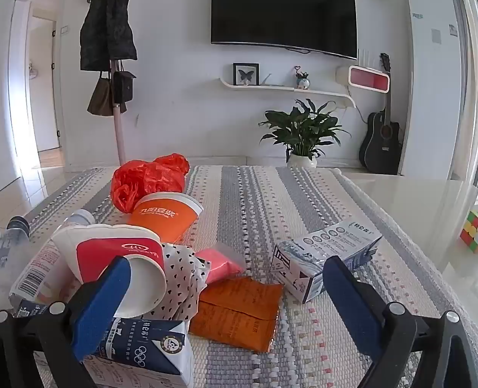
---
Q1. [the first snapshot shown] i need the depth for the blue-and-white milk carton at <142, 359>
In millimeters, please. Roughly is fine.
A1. 97 mm

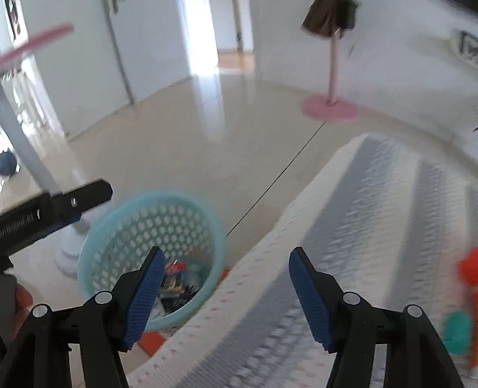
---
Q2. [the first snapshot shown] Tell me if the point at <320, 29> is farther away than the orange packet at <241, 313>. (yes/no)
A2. yes

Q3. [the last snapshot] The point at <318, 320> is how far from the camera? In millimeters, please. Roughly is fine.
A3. 78 mm

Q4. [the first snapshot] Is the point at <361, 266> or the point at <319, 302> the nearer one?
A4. the point at <319, 302>

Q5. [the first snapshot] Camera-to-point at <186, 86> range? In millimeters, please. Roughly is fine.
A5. 1528 mm

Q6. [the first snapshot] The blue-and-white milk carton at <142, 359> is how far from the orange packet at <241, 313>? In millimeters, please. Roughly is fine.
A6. 106 mm

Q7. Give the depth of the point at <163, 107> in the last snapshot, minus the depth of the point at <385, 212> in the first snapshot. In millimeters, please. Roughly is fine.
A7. 1272 mm

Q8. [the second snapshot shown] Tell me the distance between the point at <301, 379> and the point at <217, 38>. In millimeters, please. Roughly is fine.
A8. 3536 mm

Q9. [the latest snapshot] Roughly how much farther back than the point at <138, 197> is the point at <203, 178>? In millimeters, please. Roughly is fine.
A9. 566 mm

